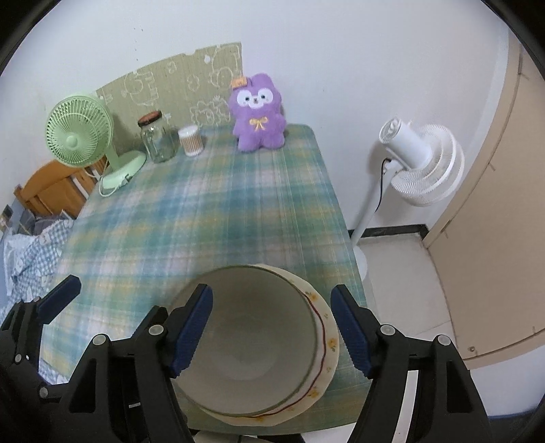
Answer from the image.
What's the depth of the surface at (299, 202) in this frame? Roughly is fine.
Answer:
39 cm
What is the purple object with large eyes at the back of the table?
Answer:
A plush toy
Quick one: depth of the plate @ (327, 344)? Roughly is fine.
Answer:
20 cm
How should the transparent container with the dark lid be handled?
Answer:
Grip its sides gently and keep it upright
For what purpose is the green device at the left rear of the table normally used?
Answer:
Circulating air to cool people
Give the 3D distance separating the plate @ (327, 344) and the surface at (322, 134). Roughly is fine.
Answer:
62 cm
